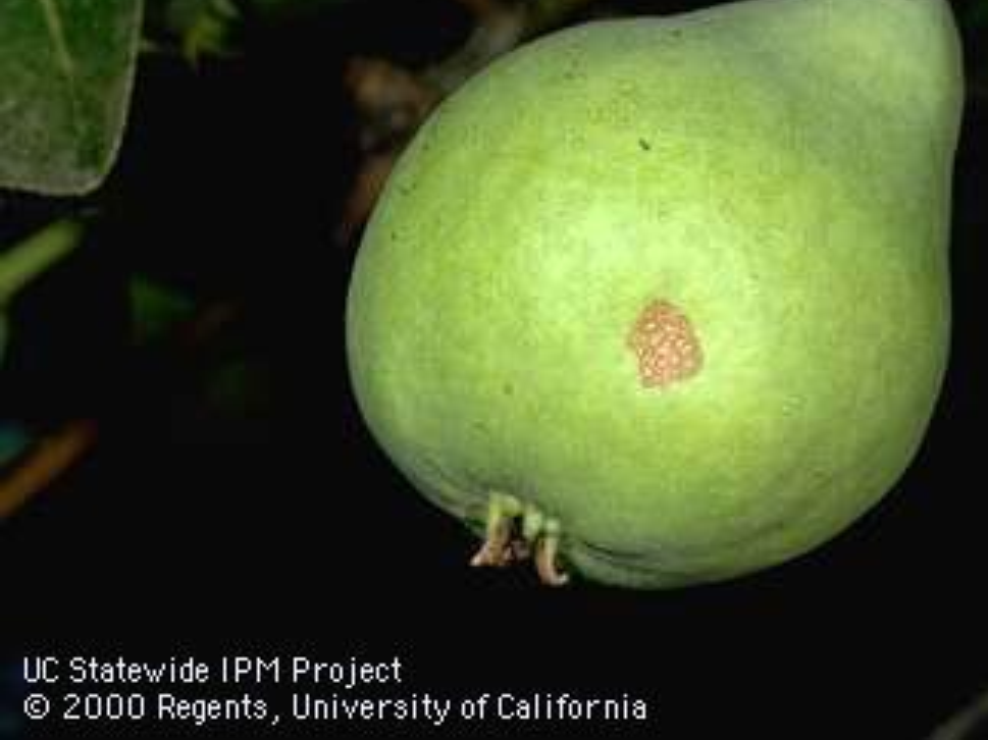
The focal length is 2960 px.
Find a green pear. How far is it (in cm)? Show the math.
Pixel: (674, 282)
Edge pixels: (429, 496), (955, 32)
Size in pixels = sqrt((955 - 429)**2 + (496 - 32)**2) = 701 px
Real size ~ 6.2 cm
Depth = focal length * real size / size in pixels = 2960 * 6.2 / 701 = 26.2 cm
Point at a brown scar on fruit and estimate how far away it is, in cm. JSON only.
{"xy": [665, 347], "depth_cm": 25.5}
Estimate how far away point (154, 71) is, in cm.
33.9
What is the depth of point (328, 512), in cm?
38.6
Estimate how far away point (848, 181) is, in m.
0.26
